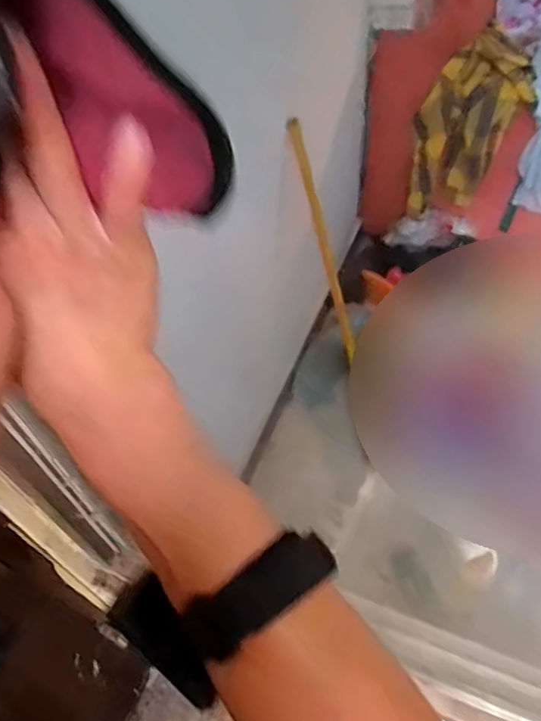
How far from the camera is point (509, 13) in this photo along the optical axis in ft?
6.723

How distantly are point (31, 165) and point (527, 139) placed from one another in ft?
5.130

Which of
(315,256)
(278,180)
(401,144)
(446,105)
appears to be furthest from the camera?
(401,144)

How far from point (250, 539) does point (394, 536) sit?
127.0 centimetres

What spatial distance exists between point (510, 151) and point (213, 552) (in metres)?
1.565

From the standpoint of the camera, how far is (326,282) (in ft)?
4.538

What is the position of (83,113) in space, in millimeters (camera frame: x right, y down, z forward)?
(-70, -93, 204)

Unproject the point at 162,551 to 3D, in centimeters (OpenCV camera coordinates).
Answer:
(-4.7, 8.2, 23.5)

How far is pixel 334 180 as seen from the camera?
1558mm

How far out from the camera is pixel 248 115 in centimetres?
100.6

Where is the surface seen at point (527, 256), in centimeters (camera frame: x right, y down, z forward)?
(81.2, -33.0, 174.7)

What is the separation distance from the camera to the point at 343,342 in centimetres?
159.3

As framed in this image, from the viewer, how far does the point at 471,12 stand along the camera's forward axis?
5.524 ft

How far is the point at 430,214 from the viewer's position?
5.420ft

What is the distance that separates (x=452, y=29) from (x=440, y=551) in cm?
155.0

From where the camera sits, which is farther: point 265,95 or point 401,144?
point 401,144

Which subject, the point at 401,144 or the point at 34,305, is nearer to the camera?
the point at 34,305

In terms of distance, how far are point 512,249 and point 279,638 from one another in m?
1.755

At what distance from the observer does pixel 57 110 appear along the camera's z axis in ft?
0.676

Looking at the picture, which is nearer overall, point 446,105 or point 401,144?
point 446,105

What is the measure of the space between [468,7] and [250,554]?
1.937 metres

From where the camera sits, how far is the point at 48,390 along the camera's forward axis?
24.3cm

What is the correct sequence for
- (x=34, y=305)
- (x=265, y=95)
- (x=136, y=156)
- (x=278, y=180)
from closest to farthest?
(x=136, y=156) → (x=34, y=305) → (x=265, y=95) → (x=278, y=180)
